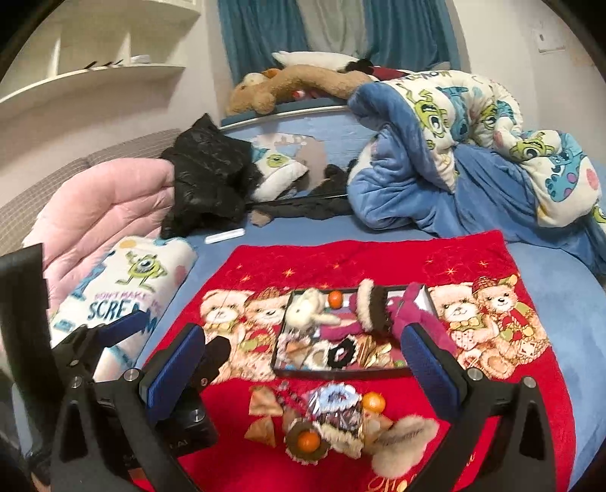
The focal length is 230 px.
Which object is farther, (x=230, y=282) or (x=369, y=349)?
(x=230, y=282)

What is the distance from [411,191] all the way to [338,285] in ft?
1.466

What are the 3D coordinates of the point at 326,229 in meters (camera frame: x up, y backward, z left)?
(0.106, -0.884, -0.091)

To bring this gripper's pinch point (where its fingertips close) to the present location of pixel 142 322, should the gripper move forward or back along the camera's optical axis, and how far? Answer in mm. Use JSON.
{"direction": "forward", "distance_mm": 50}

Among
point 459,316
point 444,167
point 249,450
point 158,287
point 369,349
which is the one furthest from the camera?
point 444,167

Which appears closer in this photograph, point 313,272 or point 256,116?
point 313,272

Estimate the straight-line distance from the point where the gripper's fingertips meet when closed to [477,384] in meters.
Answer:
0.096

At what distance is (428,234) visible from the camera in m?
0.729

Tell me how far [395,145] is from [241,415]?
83.3 cm

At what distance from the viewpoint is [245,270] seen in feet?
2.243

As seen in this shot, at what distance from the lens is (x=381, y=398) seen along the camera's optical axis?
0.956ft

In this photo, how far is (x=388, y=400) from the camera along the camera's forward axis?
0.308m

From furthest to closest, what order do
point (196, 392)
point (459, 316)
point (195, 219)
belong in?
1. point (195, 219)
2. point (459, 316)
3. point (196, 392)

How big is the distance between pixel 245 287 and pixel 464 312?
21.66 inches

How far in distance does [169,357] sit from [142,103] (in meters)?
1.674

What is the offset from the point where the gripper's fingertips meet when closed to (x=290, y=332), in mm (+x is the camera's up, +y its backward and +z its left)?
(-115, -320, 25)

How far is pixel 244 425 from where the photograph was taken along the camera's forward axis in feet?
0.980

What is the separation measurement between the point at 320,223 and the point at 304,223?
2.62 inches

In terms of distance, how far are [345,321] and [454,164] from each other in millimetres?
686

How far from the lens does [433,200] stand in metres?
0.714

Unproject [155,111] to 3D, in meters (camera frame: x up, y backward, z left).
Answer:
(0.970, -1.095, 0.983)

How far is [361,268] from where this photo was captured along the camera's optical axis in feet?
2.046

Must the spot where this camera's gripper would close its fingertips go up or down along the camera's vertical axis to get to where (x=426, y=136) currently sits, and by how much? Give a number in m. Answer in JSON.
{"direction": "up", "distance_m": 0.409}

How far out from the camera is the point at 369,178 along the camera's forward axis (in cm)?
77.6

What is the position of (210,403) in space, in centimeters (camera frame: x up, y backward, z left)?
(-26.2, -33.4, 16.5)

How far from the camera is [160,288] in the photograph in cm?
57.8

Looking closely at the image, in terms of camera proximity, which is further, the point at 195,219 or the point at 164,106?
the point at 164,106
